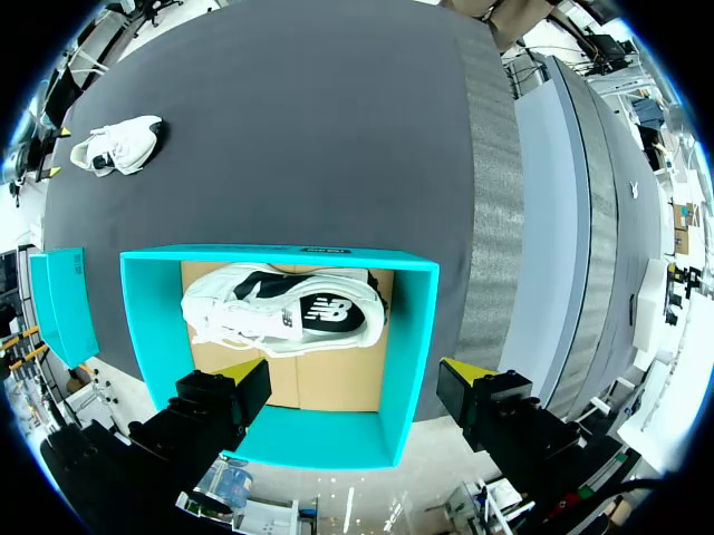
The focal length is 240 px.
(1) Work out whether the surface at (x=319, y=76) or the surface at (x=275, y=404) is the more distant one.
Solution: the surface at (x=275, y=404)
(2) Looking at this photo, would you say the surface at (x=378, y=370) is nearer to the camera than the surface at (x=337, y=103)? True or false?
Solution: false
(3) Determine whether the surface at (x=354, y=410) or the surface at (x=324, y=156) is closer to the camera.
Solution: the surface at (x=324, y=156)
(4) What depth does the camera see the surface at (x=511, y=253) at? Roughly is fine. Don't use digits.
Solution: thirty-six centimetres
